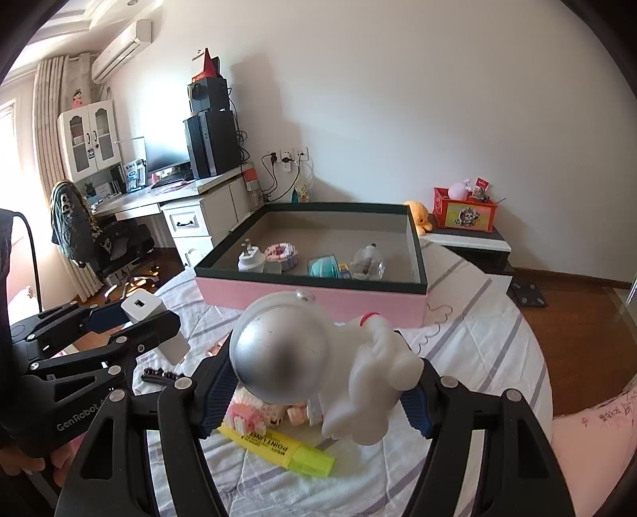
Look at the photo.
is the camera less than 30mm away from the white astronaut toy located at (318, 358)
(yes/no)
no
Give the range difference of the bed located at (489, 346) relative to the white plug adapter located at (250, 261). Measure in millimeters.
-94mm
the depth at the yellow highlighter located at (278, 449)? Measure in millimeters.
147mm
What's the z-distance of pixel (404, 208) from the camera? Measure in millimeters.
407mm
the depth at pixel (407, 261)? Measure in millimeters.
352mm
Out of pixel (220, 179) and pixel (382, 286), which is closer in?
pixel (382, 286)
